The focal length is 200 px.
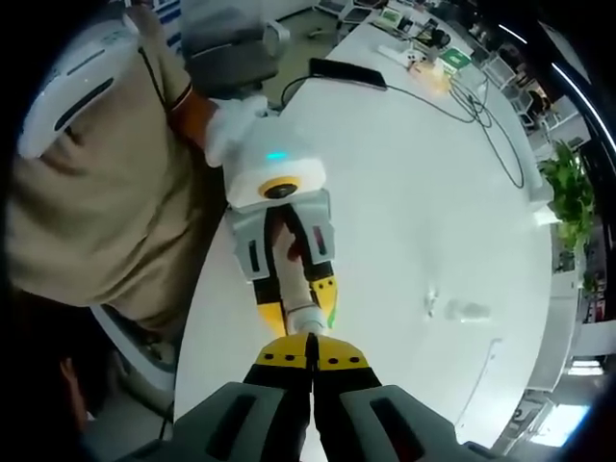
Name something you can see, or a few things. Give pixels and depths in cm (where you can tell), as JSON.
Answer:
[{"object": "pump bottle", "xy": [298, 313], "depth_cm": 14.4}, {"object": "transparent cover", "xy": [462, 309]}, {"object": "glossy table", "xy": [404, 192], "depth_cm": 28.6}]

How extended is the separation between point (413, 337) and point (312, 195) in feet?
0.790

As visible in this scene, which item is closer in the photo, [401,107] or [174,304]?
[174,304]

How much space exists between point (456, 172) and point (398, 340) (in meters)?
0.335

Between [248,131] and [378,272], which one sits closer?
[248,131]

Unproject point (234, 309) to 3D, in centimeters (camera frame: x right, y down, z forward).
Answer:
(-9.1, 7.9, 20.7)

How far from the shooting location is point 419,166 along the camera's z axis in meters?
0.304

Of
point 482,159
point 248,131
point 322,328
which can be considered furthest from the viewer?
point 482,159

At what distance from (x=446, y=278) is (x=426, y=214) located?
0.108 meters

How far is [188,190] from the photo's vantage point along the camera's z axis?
0.817 ft

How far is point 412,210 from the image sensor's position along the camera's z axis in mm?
283

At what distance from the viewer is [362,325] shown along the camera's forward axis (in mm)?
236

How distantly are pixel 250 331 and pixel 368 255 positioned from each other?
16.9 cm

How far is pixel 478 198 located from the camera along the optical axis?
0.335 metres

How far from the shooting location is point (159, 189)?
202 millimetres

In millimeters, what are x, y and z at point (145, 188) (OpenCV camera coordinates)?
(-205, -61, 179)

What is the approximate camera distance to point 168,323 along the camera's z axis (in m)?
0.227

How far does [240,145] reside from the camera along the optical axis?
0.340ft
